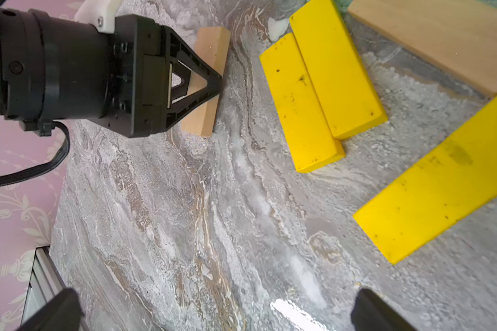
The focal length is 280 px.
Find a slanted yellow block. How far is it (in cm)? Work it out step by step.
Pixel: (348, 96)
Opposite edges: (305, 4), (362, 131)
Size in the image = √((362 − 305)² + (131 − 4)²) = 139 px
True size ≈ 9.2 cm
Depth = focal length × true size ÷ size in the image = 280 × 9.2 ÷ 139 = 18.5 cm
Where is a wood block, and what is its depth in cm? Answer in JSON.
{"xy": [482, 44], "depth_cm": 13.2}
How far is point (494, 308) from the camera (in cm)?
13.1
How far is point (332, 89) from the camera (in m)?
0.179
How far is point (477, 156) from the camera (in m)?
0.129
